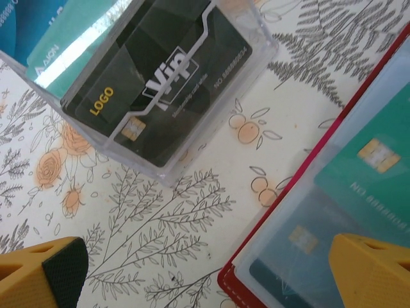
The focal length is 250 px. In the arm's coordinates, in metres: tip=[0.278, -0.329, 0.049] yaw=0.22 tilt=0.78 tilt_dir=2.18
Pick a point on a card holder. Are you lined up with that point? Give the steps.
Card holder: at (234, 287)
Where the gripper would land if lowered straight down: (237, 240)
Error right in the picture ≈ -0.002 m
Error up in the picture ≈ -0.023 m
Picture right, in the arm's axes = (cos(yaw), sin(yaw)) = (cos(0.22), sin(0.22)) = (0.976, 0.218)
Picture up, in the arm's axes = (-sin(yaw), cos(yaw)) = (-0.218, 0.976)
Move = error right · picture right + error up · picture up = -0.002 · (0.976, 0.218) + (-0.023) · (-0.218, 0.976) = (0.003, -0.023) m
Goal = tip + move = (0.278, -0.329) + (0.003, -0.023) = (0.281, -0.352) m
Length of the move = √(0.003² + (-0.023)²) = 0.023 m
Lined up (within 0.02 m)? 0.023 ≥ 0.02, so no
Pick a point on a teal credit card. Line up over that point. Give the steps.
Teal credit card: at (378, 173)
Where the gripper would land if lowered straight down: (237, 240)
Error right in the picture ≈ 0.063 m
Error up in the picture ≈ 0.027 m
Picture right, in the arm's axes = (cos(yaw), sin(yaw)) = (cos(0.22), sin(0.22)) = (0.976, 0.218)
Picture up, in the arm's axes = (-sin(yaw), cos(yaw)) = (-0.218, 0.976)
Move = error right · picture right + error up · picture up = 0.063 · (0.976, 0.218) + 0.027 · (-0.218, 0.976) = (0.056, 0.040) m
Goal = tip + move = (0.278, -0.329) + (0.056, 0.040) = (0.334, -0.289) m
Length of the move = √(0.056² + 0.040²) = 0.069 m
Lined up before the move (within 0.02 m)? 0.069 ≥ 0.02, so no
